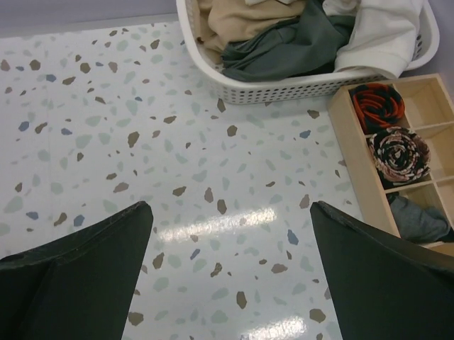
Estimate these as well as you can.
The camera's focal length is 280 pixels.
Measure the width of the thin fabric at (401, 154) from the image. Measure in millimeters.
68 mm.
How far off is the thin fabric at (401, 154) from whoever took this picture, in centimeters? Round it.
35 cm.
